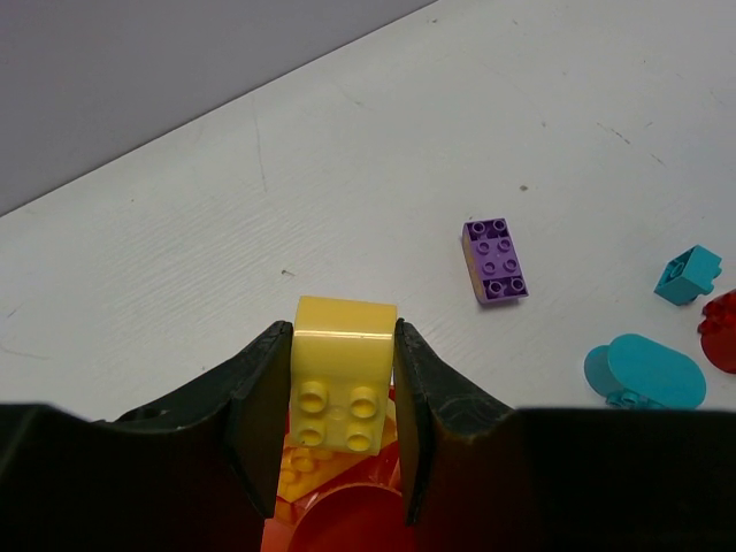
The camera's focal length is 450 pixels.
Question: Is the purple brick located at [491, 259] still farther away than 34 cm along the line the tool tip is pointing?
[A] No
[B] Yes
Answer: A

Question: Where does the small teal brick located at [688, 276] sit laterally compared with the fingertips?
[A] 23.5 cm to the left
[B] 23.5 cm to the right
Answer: B

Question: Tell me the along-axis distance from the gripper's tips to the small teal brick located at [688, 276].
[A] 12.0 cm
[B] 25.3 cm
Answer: A

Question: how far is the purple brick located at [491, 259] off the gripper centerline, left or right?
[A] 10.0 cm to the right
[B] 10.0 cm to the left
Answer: A

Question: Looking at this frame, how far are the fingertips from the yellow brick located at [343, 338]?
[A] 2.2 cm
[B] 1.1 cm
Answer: B

